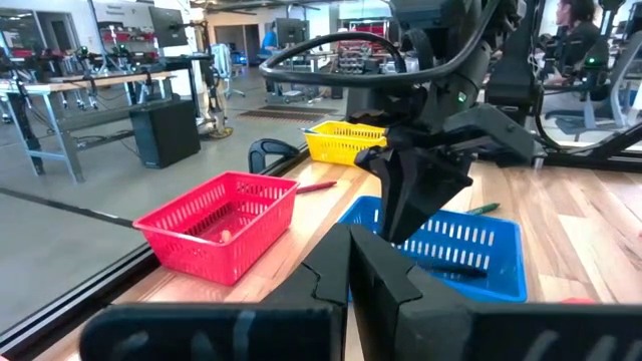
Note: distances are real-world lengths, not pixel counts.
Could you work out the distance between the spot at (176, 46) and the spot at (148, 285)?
156.2in

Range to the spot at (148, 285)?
12.3in

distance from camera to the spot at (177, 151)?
125.7in

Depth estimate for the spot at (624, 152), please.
22.0in

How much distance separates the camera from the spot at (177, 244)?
11.8in

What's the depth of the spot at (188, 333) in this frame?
1.3in

